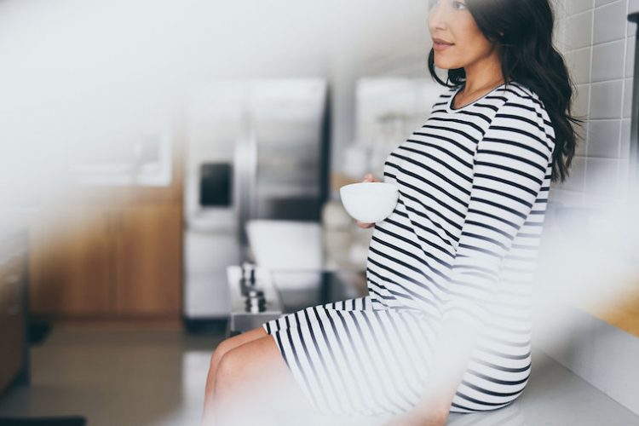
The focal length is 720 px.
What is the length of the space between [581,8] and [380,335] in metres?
0.93

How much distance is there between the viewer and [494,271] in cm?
105

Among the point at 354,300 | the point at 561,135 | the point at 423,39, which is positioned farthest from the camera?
the point at 423,39

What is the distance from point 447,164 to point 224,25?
3.78 meters

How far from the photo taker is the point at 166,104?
4.60 metres

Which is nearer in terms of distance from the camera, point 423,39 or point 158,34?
point 423,39

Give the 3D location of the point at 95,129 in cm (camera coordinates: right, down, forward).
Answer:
(-144, -54, 462)

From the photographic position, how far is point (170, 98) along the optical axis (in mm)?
4609

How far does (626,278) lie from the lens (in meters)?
1.28

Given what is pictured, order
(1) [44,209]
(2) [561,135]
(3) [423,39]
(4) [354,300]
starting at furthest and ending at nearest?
1. (1) [44,209]
2. (3) [423,39]
3. (4) [354,300]
4. (2) [561,135]

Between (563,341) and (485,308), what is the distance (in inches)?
24.5

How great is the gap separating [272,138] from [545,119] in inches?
139

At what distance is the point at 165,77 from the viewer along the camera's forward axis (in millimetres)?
4602

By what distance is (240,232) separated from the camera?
181 inches

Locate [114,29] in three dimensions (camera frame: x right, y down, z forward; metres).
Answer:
(-1.35, -1.21, 4.72)

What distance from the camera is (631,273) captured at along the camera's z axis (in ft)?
4.20

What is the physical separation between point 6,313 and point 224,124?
1.83 m

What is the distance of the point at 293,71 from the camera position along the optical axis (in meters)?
4.61

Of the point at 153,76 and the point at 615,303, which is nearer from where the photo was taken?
the point at 615,303

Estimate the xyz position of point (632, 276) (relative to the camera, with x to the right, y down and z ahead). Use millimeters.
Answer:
(554, 112, 1271)

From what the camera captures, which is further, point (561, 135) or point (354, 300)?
point (354, 300)

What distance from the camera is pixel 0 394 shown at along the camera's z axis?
3170 millimetres

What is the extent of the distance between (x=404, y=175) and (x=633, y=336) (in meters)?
0.53
